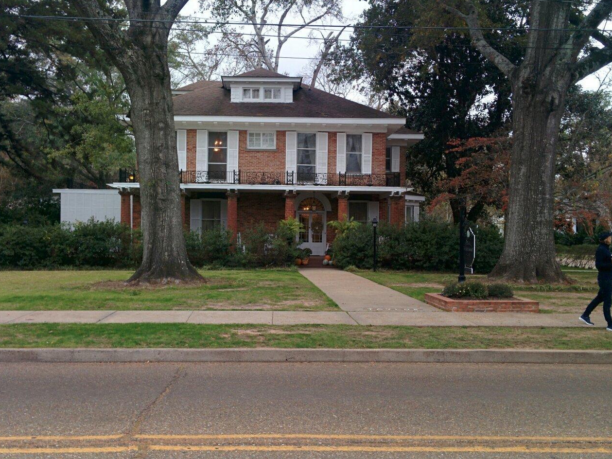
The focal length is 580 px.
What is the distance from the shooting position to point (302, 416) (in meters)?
5.55

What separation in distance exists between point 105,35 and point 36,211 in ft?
61.8

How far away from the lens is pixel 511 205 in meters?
17.8

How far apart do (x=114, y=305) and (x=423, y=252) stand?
559 inches

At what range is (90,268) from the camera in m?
23.0

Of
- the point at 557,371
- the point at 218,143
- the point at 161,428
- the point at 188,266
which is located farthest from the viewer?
the point at 218,143

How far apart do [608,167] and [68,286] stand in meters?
23.4

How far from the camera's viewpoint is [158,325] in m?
9.70

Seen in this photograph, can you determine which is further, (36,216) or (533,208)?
(36,216)

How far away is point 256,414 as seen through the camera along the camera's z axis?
5.59 meters

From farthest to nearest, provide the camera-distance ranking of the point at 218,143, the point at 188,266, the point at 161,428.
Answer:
the point at 218,143, the point at 188,266, the point at 161,428

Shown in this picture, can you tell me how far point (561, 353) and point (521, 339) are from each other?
2.86 ft

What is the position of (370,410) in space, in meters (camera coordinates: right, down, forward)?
(0.64, 1.80, 5.78)

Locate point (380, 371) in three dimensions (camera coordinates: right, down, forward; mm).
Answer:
(960, 1831, 7494)

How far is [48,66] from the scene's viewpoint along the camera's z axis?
2868 cm

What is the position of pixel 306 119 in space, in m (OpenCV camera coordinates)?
(0.03, -5.05, 26.79)

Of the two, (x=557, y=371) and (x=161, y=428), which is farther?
(x=557, y=371)

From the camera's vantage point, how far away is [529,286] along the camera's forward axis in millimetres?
16664

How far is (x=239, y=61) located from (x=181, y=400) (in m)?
36.5

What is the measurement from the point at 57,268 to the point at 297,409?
19.8m

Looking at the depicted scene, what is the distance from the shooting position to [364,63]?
2843 cm

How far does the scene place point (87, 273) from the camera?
20787mm

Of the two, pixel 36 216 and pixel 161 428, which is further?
pixel 36 216
